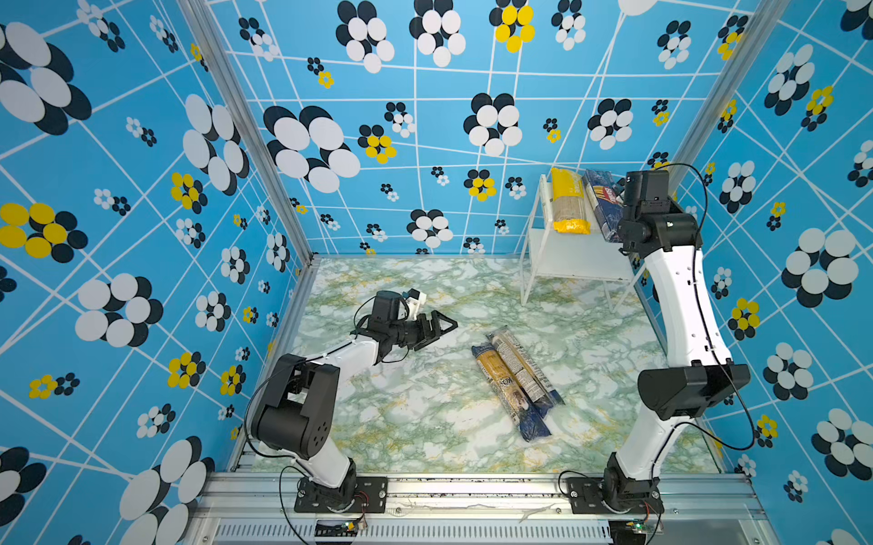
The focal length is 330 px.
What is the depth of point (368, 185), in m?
1.052
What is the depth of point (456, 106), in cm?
87.3
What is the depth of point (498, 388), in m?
0.886
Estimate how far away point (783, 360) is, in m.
0.691
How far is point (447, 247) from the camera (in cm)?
123.8
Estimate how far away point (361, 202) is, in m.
1.092
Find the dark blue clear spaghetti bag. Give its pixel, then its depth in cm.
(532, 423), 81.7 cm
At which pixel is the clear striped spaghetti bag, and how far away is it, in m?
(540, 391), 0.874 m
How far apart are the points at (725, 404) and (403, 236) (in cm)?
104.1
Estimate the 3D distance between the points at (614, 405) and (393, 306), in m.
0.633
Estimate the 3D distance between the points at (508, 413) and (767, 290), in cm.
63.7
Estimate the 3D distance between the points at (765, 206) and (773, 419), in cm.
45.7
